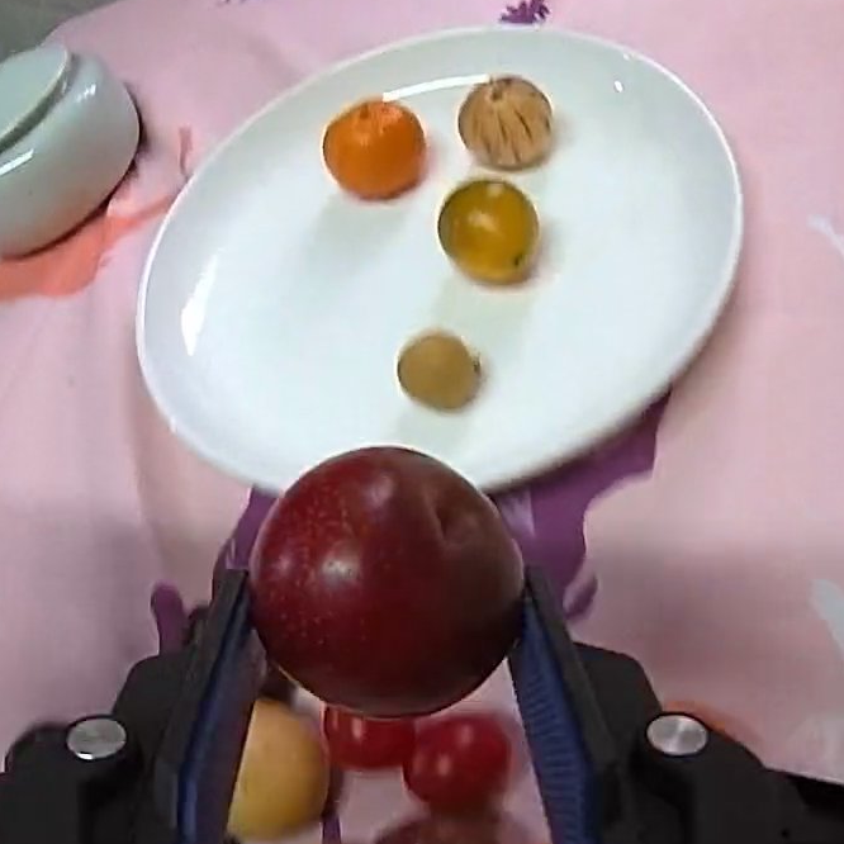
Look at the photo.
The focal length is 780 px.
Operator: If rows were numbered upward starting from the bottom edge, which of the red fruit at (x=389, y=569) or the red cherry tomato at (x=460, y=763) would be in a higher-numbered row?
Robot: The red fruit.
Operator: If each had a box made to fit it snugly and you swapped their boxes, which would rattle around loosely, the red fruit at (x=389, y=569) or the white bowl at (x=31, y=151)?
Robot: The red fruit.
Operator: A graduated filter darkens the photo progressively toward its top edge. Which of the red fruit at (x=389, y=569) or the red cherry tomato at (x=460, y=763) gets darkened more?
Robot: The red fruit.
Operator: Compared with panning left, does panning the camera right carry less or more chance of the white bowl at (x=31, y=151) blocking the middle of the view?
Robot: Less.
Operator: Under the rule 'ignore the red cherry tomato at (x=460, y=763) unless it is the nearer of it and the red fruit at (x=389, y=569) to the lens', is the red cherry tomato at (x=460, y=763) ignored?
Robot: Yes.
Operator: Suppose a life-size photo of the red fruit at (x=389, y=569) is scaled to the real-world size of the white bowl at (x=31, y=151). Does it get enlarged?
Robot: Yes.
